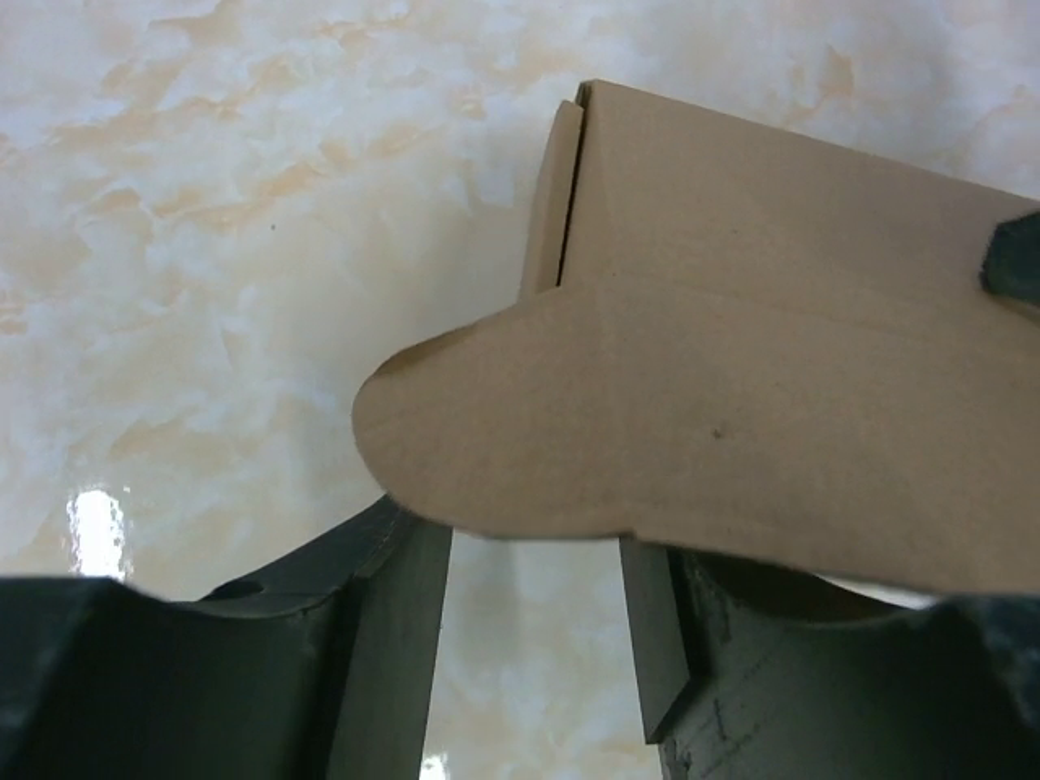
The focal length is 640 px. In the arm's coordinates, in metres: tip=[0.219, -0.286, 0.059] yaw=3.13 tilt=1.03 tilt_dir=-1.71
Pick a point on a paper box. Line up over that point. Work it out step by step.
Paper box: pixel (753, 358)
Where the gripper would land: (532, 472)
Error right in the picture ≈ 0.020 m
Error up in the picture ≈ 0.015 m
Picture right, in the arm's axes = (cos(yaw), sin(yaw)) = (cos(3.13), sin(3.13)) = (-1.000, 0.012)
Picture up, in the arm's axes = (-sin(yaw), cos(yaw)) = (-0.012, -1.000)
Move = error right × picture right + error up × picture up = 0.020 × (-1.000, 0.012) + 0.015 × (-0.012, -1.000) = (-0.020, -0.015) m
Goal = tip + move = (0.219, -0.286) + (-0.020, -0.015) = (0.199, -0.301) m
Length of the move = √((-0.020)² + (-0.015)²) = 0.025 m
Lined up already (within 0.02 m)? 0.025 ≥ 0.02, so no
